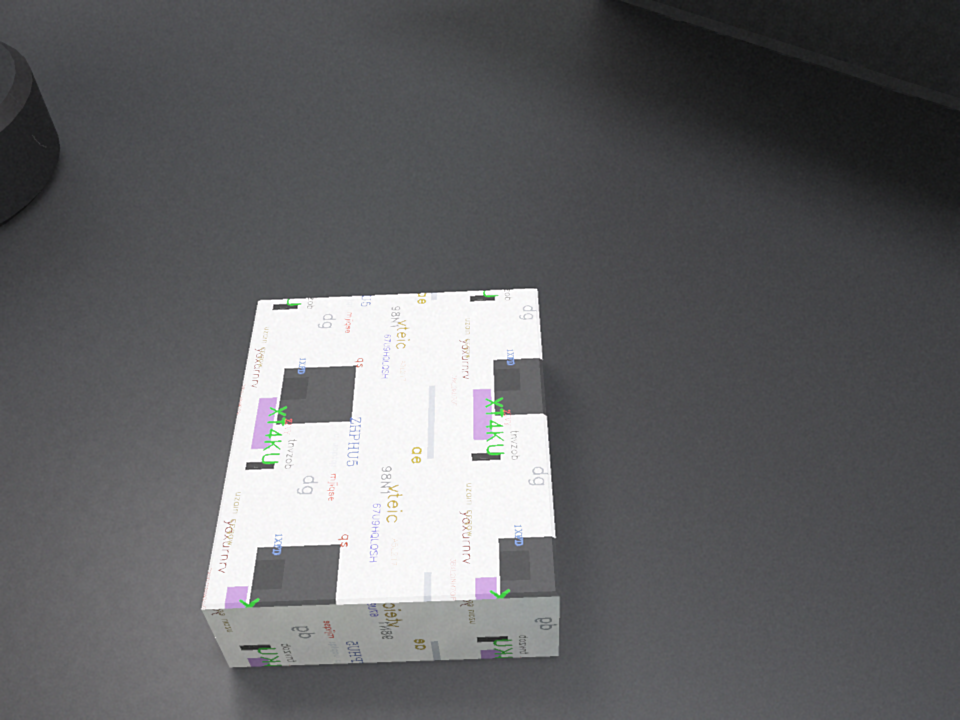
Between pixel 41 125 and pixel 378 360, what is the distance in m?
0.170

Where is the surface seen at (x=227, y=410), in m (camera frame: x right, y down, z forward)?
(-0.069, 0.014, 0.287)

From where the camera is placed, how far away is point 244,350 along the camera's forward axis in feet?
0.991

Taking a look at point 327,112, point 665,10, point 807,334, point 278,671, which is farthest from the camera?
point 665,10

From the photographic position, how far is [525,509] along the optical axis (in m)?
0.228

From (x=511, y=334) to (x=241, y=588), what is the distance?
0.091 metres

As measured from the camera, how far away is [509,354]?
25.9 cm

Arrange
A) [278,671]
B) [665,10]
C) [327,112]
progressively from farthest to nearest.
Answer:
[665,10] > [327,112] > [278,671]

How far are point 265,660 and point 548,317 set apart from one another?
12.7cm

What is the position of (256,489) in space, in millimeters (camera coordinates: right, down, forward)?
(-50, 29, 235)

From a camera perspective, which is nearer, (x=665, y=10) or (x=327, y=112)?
(x=327, y=112)

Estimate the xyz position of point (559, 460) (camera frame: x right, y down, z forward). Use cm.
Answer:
(2.0, 2.6, 27.0)

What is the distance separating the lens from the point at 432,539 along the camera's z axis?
22.3cm

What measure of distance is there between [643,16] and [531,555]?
0.270m

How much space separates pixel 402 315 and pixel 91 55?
0.743ft

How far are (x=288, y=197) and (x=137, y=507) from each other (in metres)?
0.125

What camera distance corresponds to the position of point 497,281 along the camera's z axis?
317 millimetres

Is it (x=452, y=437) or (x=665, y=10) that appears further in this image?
(x=665, y=10)

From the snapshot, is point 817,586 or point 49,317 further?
point 49,317

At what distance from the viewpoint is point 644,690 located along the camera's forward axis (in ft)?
0.746

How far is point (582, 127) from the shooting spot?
36.8 cm

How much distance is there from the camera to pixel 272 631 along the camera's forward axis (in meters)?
0.223

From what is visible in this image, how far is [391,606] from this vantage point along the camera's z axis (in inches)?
8.50
